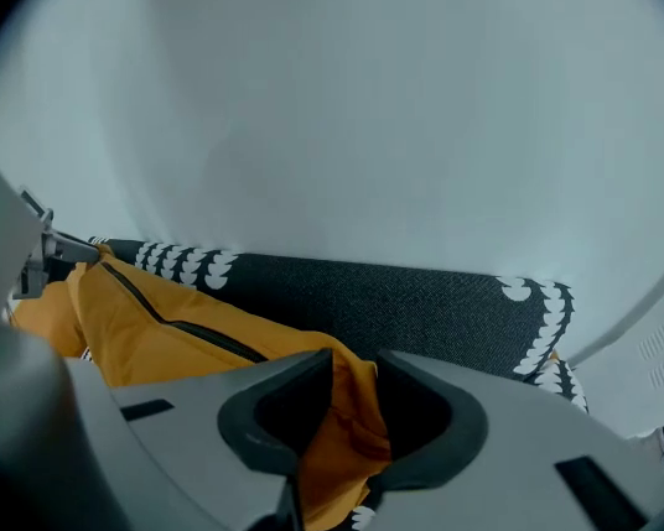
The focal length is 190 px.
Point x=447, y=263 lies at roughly 0.202m from the camera.
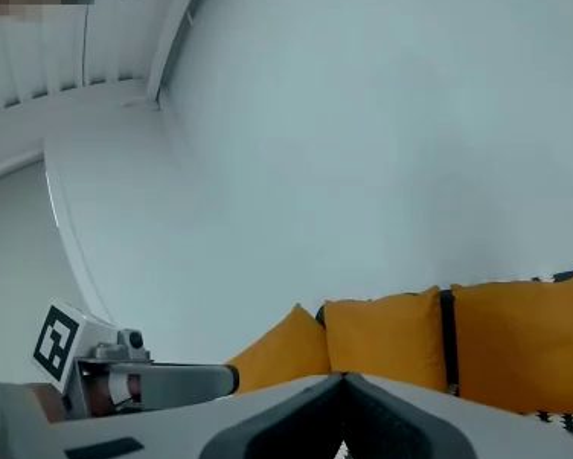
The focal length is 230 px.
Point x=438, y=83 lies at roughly 0.560m from the camera.
